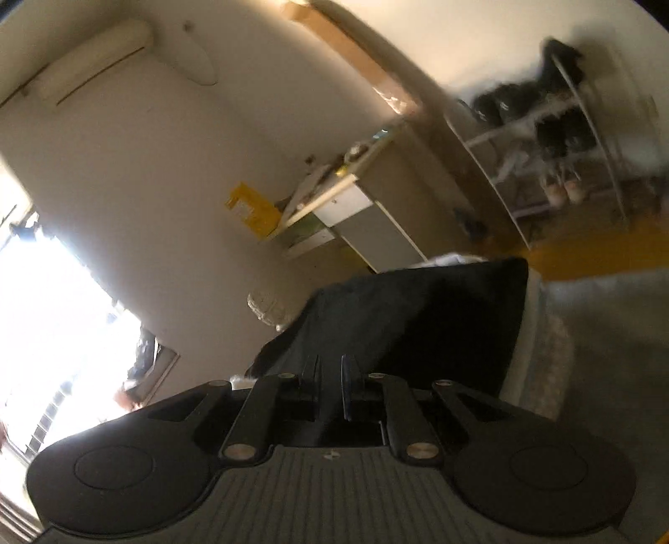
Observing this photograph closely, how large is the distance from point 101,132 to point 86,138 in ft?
0.331

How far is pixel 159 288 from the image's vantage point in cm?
139.9

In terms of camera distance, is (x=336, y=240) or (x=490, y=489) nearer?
(x=490, y=489)

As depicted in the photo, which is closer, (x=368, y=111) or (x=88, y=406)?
(x=368, y=111)

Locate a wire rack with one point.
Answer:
(556,138)

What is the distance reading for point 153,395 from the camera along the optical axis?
4.491ft

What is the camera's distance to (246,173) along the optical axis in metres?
1.633

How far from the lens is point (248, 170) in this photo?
1.637m

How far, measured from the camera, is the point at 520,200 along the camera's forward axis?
106.3 cm

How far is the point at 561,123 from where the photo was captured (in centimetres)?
67.7

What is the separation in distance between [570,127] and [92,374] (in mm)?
2934

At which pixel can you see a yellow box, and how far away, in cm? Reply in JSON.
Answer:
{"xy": [251, 209], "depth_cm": 144.7}

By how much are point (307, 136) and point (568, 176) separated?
1.243m

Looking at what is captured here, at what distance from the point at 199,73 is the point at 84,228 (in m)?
1.137

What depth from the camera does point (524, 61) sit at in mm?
668

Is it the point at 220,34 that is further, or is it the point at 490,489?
the point at 220,34

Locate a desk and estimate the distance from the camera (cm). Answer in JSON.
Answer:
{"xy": [356, 209], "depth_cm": 109.4}

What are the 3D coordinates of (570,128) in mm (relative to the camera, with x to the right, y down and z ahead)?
(749, -505, 664)

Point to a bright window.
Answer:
[50,301]

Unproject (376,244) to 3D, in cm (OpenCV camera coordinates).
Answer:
(17.4, -17.7, 119.4)

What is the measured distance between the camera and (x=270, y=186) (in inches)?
64.57
